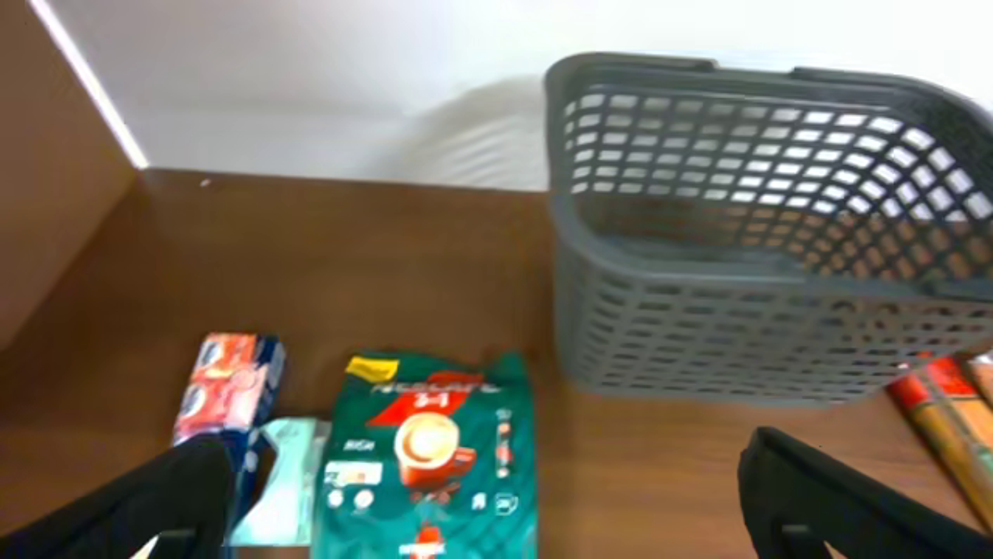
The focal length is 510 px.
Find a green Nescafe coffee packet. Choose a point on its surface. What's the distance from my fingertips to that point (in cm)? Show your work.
Where the fingertips would meet: at (492, 459), depth: about 9.5 cm
Green Nescafe coffee packet: at (425, 489), depth: about 44.9 cm
Ahead = object depth - fingertip depth = 44.9 - 9.5 = 35.4 cm
Right of the fingertips: about -6.3 cm
Down from the fingertips: about 15.3 cm
Straight-line distance = sqrt(ahead^2 + right^2 + down^2) = sqrt(35.4^2 + (-6.3)^2 + 15.3^2) = 39.1 cm
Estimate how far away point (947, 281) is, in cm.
35.2
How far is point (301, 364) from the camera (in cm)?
58.6
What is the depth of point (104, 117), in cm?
69.9
